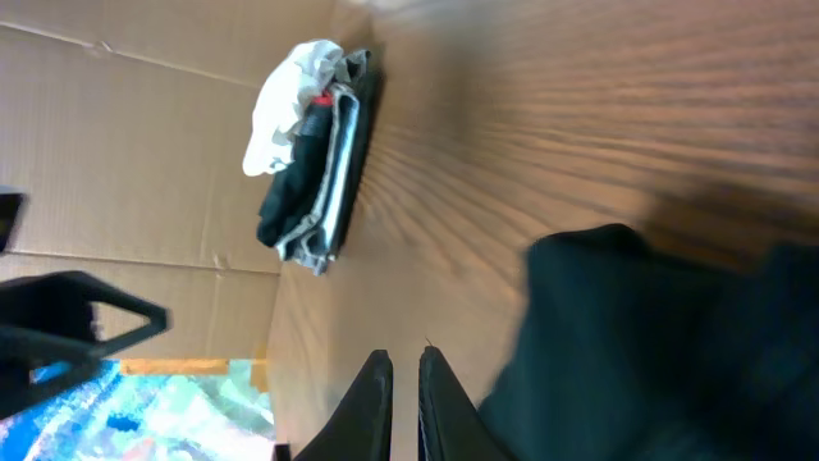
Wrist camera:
- lateral gap from the fingertips to the dark fabric at 660,369: 0.062 m to the right
- the black fabric at 297,181 lateral displacement from the fingertips: 0.131 m to the left
- the dark fabric at 660,369 forward distance from tips along the tool axis: 0.005 m
